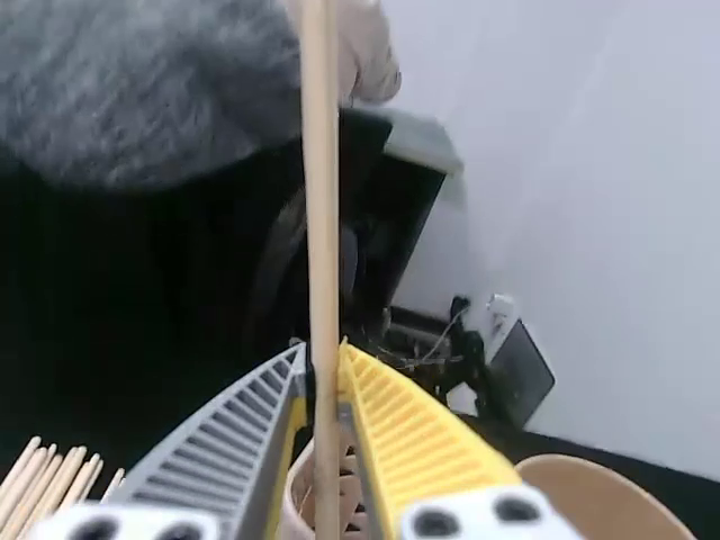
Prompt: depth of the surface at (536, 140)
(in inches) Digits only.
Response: 55.5

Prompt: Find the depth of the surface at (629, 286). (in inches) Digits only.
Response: 39.5

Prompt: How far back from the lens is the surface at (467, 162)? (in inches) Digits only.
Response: 59.0

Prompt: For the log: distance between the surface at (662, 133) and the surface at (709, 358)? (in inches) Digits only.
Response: 17.9

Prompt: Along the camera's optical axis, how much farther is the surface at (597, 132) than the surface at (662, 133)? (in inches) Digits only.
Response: 7.5

